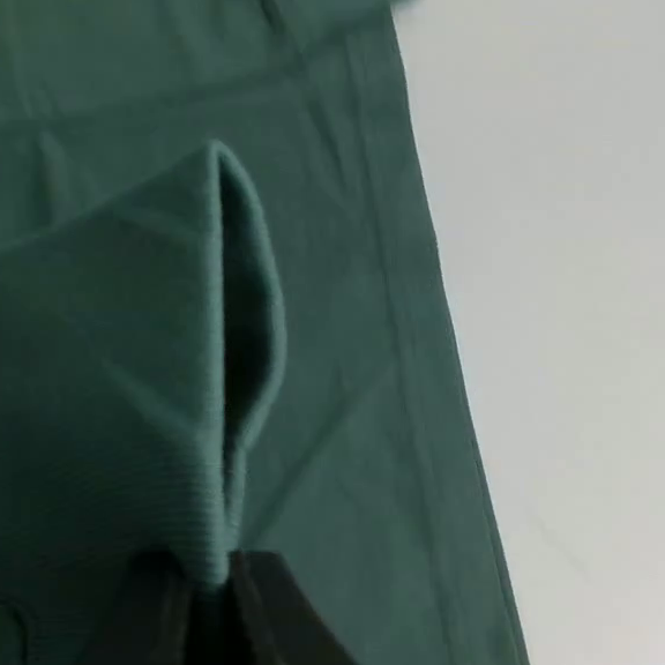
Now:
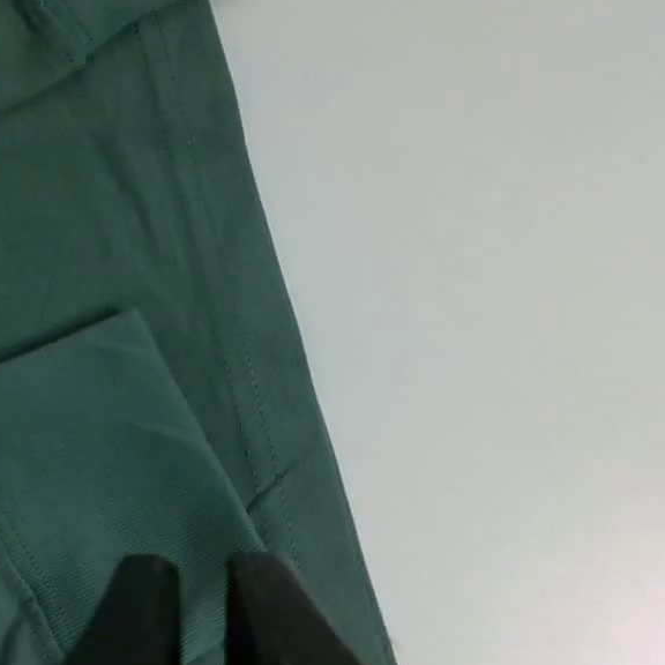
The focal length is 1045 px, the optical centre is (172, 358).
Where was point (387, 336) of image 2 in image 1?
[498, 242]
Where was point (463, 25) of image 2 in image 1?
[572, 48]
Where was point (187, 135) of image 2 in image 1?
[371, 105]
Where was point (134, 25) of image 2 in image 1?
[342, 34]
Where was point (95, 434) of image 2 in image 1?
[290, 283]
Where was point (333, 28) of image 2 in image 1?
[478, 44]
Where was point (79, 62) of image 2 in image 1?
[302, 55]
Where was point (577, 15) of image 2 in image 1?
[657, 46]
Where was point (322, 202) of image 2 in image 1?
[460, 153]
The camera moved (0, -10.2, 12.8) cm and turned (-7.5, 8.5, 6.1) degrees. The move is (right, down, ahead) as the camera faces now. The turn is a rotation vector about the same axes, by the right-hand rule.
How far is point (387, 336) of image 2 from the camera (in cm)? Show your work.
In image 1: (498, 242)
Lens distortion: small
Without the rotation = (498, 242) rotated by (7.5, -8.5, -6.1) degrees = (319, 81)
Parallax in y = 81 - 336 = -255 px
Pixels from centre = 81 - 358 = -277 px
Depth = (focal length · move down - pixels from centre · move ahead) / parallax = (1045 · (-10.2) - (-277) · 12.8) / (-255) = (-10659 - (-3545.6)) / (-255) = -7113.4 / (-255) = 27.9 cm
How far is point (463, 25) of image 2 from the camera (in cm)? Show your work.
In image 1: (572, 48)
Lens distortion: small
Without the rotation = (572, 48) rotated by (7.5, -8.5, -6.1) degrees = (376, -124)
Parallax in y = -124 - 25 = -149 px
Pixels from centre = -124 - 358 = -482 px
Depth = (focal length · move down - pixels from centre · move ahead) / parallax = (1045 · (-10.2) - (-482) · 12.8) / (-149) = (-10659 - (-6169.6)) / (-149) = -4489.4 / (-149) = 30.1 cm
